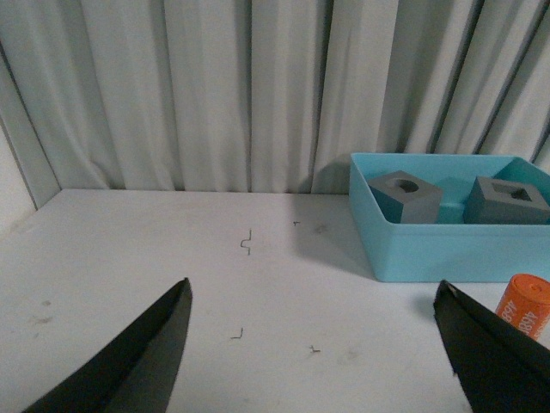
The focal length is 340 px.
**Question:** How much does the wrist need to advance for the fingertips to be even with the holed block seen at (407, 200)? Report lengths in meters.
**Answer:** The holed block seen at (407, 200) is 0.366m ahead.

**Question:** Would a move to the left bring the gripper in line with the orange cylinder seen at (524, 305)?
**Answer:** no

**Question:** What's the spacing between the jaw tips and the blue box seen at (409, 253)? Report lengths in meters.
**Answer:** About 0.381m from the blue box seen at (409, 253).

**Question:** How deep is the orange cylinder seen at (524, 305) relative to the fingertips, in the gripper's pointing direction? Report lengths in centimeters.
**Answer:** About 17.8cm.

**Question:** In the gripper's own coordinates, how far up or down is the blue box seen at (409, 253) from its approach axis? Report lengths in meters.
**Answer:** The up/down offset of the blue box seen at (409, 253) from the tool axis, in gripper coordinates, is 0.199m down.

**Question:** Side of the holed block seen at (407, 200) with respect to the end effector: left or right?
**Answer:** Right, as far as I can tell.

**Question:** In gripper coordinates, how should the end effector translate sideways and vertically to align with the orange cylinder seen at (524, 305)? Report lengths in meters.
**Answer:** Move the gripper 0.250m to the right and 0.190m down.

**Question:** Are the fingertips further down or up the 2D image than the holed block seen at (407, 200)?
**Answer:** In the 2D image, the fingertips appear further down.

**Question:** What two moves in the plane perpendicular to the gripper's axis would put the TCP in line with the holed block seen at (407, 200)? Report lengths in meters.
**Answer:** The alignment correction needed for the holed block seen at (407, 200) in the gripper's frame is 0.187m to the right and 0.168m down.

